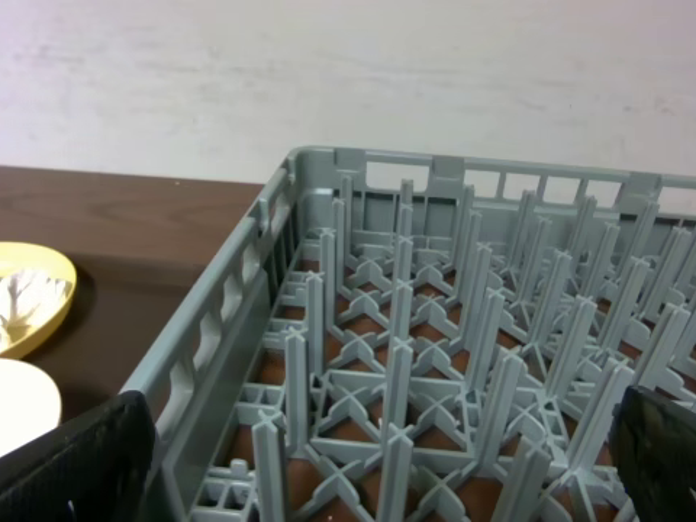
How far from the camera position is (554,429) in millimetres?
287

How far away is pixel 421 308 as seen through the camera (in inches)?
14.51

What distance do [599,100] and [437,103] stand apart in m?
0.190

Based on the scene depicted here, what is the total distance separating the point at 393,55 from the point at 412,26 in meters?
0.036

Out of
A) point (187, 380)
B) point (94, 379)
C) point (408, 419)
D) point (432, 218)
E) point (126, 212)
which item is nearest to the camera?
point (187, 380)

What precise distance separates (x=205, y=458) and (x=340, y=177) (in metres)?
0.293

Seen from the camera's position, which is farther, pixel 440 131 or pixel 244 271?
pixel 440 131

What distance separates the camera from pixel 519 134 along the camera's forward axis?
560 millimetres

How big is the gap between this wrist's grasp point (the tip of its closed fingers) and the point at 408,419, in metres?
0.209

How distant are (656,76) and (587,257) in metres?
0.247

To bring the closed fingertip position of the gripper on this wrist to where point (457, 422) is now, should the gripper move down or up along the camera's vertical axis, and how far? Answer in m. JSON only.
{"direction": "down", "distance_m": 0.062}

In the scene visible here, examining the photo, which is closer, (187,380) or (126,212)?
(187,380)

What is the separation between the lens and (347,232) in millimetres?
411

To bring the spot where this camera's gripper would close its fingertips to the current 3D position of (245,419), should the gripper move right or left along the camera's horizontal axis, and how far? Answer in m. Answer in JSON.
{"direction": "left", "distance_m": 0.068}

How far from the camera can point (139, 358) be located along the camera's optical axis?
34.2cm

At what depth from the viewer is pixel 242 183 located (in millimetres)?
623

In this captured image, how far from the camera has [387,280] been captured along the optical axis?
1.348 ft

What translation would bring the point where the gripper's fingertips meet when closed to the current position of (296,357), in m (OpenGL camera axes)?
(-0.030, -0.014, -0.142)

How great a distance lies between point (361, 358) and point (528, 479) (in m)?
0.168

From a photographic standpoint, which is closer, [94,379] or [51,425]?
[51,425]

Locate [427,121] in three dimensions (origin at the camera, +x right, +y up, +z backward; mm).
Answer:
(96, 169, -564)

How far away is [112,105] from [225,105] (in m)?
0.143

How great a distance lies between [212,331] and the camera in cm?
26.6

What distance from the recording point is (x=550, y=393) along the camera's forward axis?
0.298 m

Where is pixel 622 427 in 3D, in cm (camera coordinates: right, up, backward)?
(5.5, -3.3, -9.0)

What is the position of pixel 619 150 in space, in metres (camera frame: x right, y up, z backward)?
(0.335, 0.137, -0.558)

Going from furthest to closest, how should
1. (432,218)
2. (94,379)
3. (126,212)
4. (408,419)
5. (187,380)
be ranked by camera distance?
(126,212), (432,218), (94,379), (408,419), (187,380)
